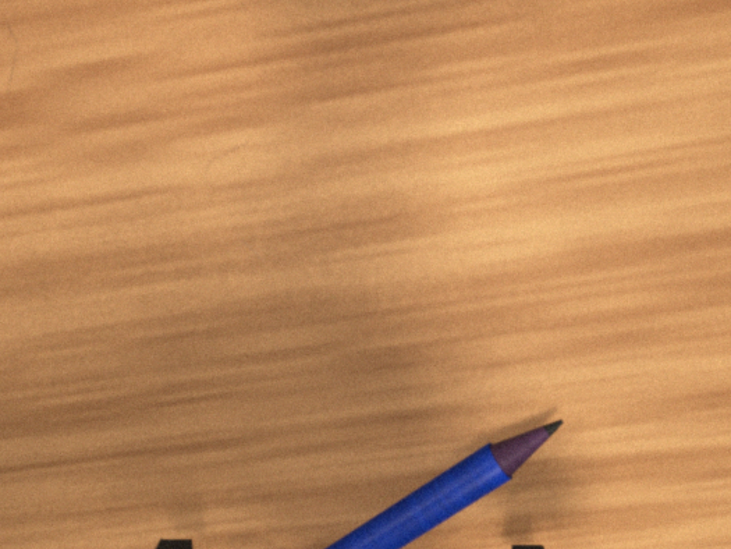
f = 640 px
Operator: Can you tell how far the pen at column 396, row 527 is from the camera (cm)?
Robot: 15.0cm
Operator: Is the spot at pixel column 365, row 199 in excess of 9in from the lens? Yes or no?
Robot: no
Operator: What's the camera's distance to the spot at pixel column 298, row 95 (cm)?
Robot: 13.2cm
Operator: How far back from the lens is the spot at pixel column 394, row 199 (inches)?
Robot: 5.4in
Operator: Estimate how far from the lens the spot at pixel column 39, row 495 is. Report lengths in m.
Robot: 0.164m
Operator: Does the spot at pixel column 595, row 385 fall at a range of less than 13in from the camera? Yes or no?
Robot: yes
